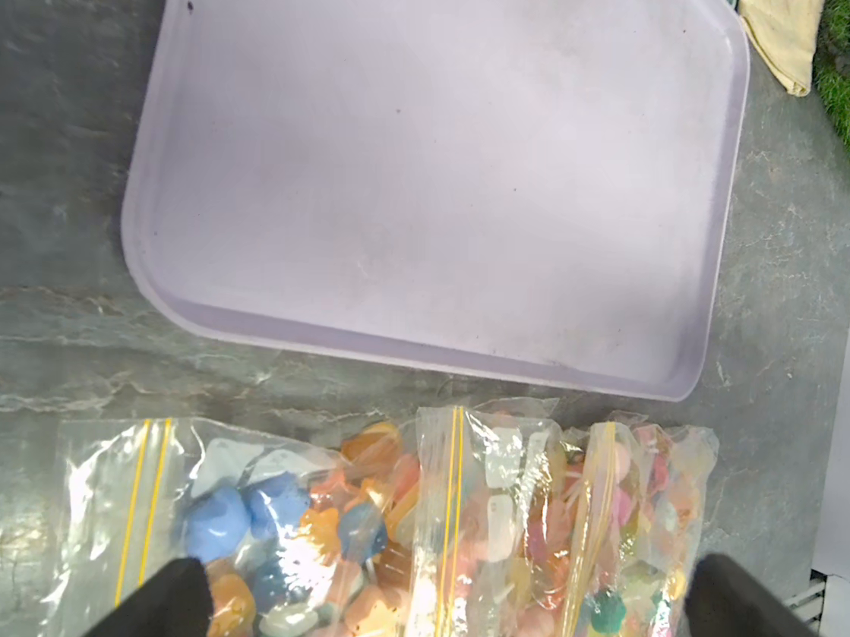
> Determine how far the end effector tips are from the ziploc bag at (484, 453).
14.4 centimetres in a straight line.
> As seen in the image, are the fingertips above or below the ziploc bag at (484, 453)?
The fingertips appear below the ziploc bag at (484, 453) in the image.
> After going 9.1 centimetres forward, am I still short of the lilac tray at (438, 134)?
Yes.
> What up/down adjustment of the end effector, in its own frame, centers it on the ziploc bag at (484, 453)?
Go 7.9 centimetres down.
